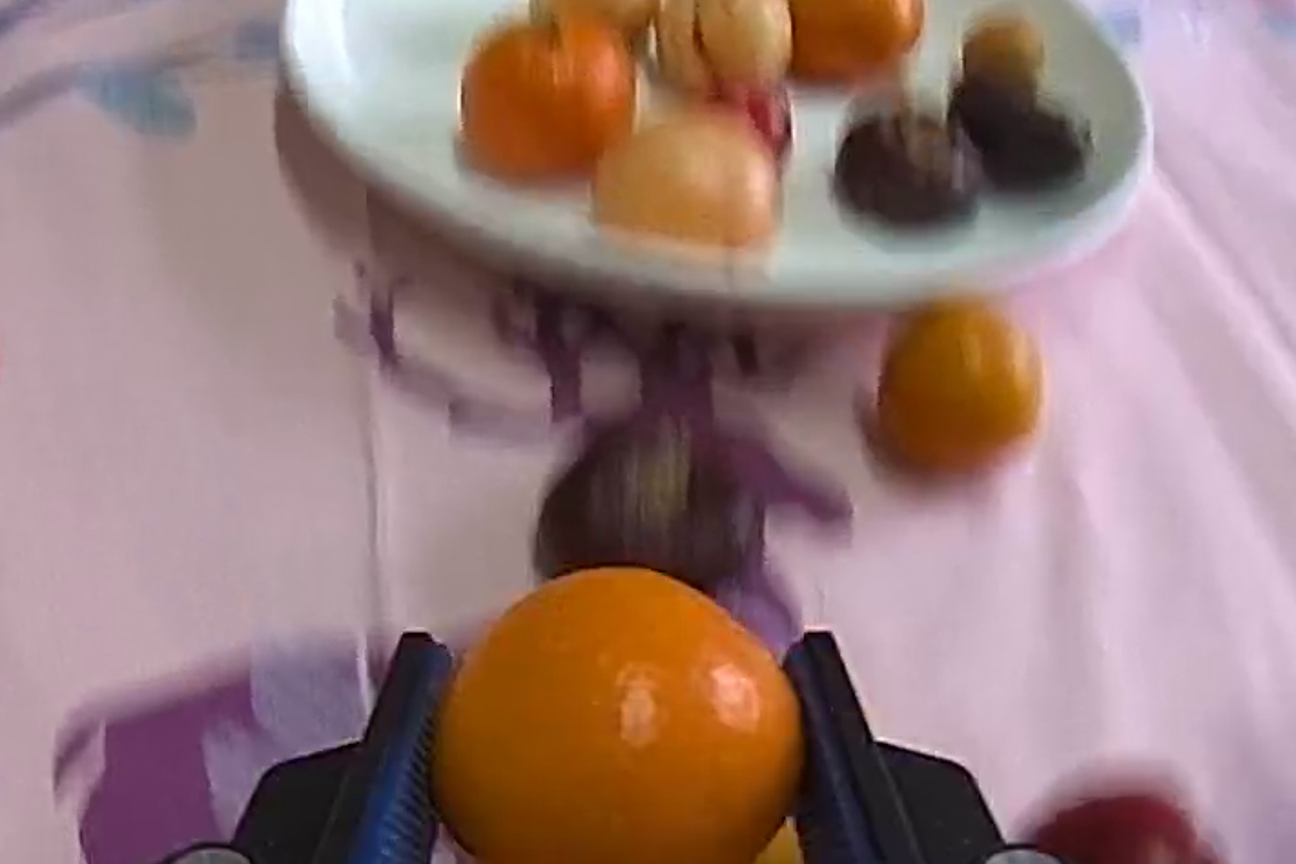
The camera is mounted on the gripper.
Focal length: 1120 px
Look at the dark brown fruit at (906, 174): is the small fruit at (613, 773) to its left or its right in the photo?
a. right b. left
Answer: b
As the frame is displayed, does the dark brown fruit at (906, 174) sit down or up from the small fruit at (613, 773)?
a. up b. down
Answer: a
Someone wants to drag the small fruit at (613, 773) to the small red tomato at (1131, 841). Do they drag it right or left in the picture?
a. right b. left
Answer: a
